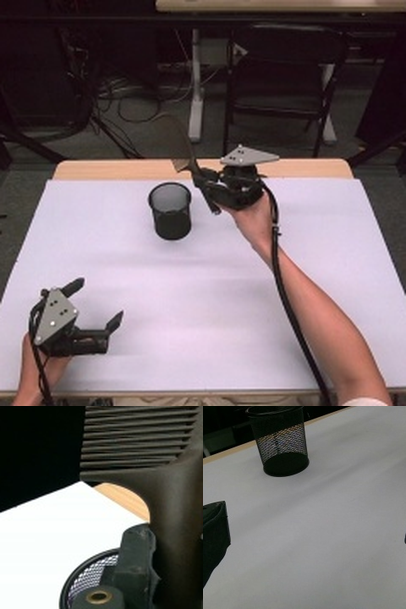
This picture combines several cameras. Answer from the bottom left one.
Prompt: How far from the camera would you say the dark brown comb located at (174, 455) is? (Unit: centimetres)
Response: About 8.2 centimetres.

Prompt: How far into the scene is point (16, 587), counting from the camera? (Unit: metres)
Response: Around 0.354 metres.

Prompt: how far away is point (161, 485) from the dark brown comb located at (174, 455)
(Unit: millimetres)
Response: Looks like 9 millimetres.

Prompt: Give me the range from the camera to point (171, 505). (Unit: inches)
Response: Maybe 3.1 inches.

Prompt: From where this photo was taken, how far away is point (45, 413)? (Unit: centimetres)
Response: Approximately 53.0 centimetres.

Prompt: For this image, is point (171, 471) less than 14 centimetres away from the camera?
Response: Yes.

